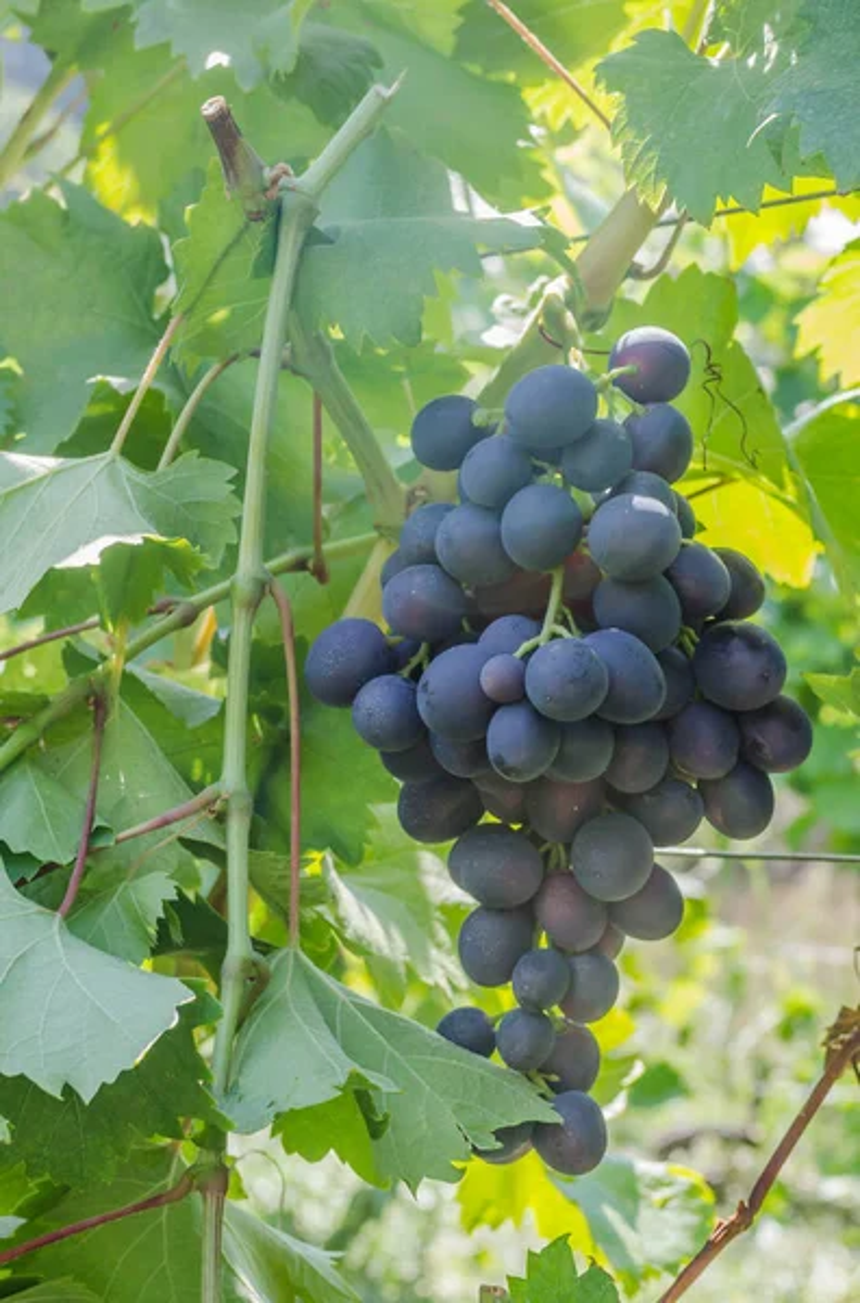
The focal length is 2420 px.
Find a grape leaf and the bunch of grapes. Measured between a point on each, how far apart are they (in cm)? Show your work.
Grape leaf: at (383, 1056), depth ≈ 61.0 cm
Bunch of grapes: at (567, 700), depth ≈ 58.2 cm
Difference in the image plane ≈ 10.1 cm
Depth difference = 61.0 - 58.2 = 2.8 cm
Distance = √(difference in the image plane² + depth difference²) = √(10.1² + 2.8²) = 10.5 cm
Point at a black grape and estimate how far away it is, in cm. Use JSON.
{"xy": [454, 696], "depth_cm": 60.5}
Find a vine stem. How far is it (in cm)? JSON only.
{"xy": [292, 761], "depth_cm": 67.5}
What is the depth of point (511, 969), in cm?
64.2
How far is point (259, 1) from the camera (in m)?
0.782
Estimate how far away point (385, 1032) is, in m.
0.618
